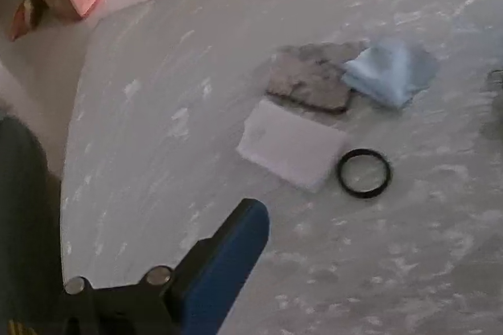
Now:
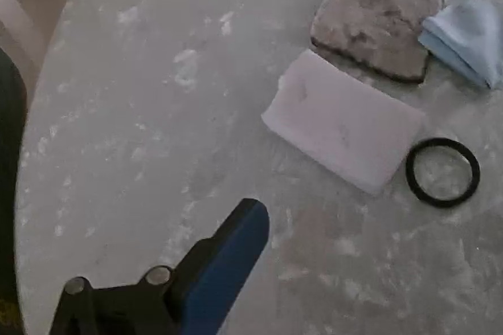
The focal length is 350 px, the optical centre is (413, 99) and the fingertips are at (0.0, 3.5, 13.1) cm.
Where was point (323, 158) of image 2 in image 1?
[279, 172]
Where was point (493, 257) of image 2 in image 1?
[409, 232]
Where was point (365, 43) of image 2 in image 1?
[303, 88]
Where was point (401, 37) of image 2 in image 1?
[330, 79]
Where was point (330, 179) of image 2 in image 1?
[286, 186]
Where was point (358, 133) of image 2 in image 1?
[299, 153]
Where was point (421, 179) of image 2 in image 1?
[348, 180]
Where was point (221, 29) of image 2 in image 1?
[204, 91]
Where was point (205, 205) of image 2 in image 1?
[205, 214]
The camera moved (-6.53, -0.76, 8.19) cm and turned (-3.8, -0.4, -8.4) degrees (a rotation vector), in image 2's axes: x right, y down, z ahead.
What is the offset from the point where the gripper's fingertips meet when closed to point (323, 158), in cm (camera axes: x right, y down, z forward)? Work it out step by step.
In image 1: (279, 172)
Lens distortion: too large to triangulate
Depth by eye: about 20.6 cm
Right of the camera: about -5.5 cm
Down from the camera: about 3.6 cm
Offset = (right, down, depth) - fingertips = (-5.5, 3.6, 20.6) - (0.0, 3.5, 13.1) = (-5.5, 0.1, 7.5) cm
Between the fingers? no
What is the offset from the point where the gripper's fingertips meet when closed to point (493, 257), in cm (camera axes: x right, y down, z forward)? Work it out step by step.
In image 1: (409, 232)
Lens distortion: too large to triangulate
Depth by eye: about 19.3 cm
Right of the camera: about 4.8 cm
Down from the camera: about 9.6 cm
Offset = (right, down, depth) - fingertips = (4.8, 9.6, 19.3) - (0.0, 3.5, 13.1) = (4.8, 6.1, 6.2) cm
Between the fingers? no
